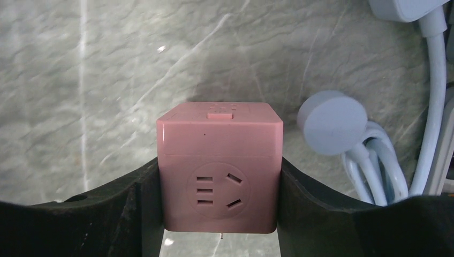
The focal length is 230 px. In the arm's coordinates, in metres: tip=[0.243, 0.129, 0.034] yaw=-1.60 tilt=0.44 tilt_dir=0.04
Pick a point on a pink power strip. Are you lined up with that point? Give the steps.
Pink power strip: pixel (219, 137)
Spot straight below the gripper: (222, 156)
Error right in the image ≈ 0.002 m
Error up in the image ≈ 0.033 m
Image right, in the arm's axes = (cos(yaw), sin(yaw)) = (cos(-1.60), sin(-1.60)) = (-0.029, -1.000)
Image up, in the arm's axes = (-sin(yaw), cos(yaw)) = (1.000, -0.029)
Move = error right × image right + error up × image up = 0.002 × (-0.029, -1.000) + 0.033 × (1.000, -0.029) = (0.033, -0.003) m
Goal = tip + move = (0.243, 0.129) + (0.033, -0.003) = (0.276, 0.126) m
Distance to move = √(0.033² + (-0.003)²) = 0.033 m
Lined up (within 0.02 m)? 0.033 ≥ 0.02, so no
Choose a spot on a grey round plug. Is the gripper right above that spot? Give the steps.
Grey round plug: pixel (331, 120)
Spot straight below the gripper: (222, 156)
Error right in the image ≈ 0.061 m
Error up in the image ≈ 0.030 m
Image right, in the arm's axes = (cos(yaw), sin(yaw)) = (cos(-1.60), sin(-1.60)) = (-0.029, -1.000)
Image up, in the arm's axes = (-sin(yaw), cos(yaw)) = (1.000, -0.029)
Move = error right × image right + error up × image up = 0.061 × (-0.029, -1.000) + 0.030 × (1.000, -0.029) = (0.028, -0.062) m
Goal = tip + move = (0.243, 0.129) + (0.028, -0.062) = (0.271, 0.067) m
Distance to move = √(0.028² + (-0.062)²) = 0.068 m
Lined up (within 0.02 m)? 0.068 ≥ 0.02, so no
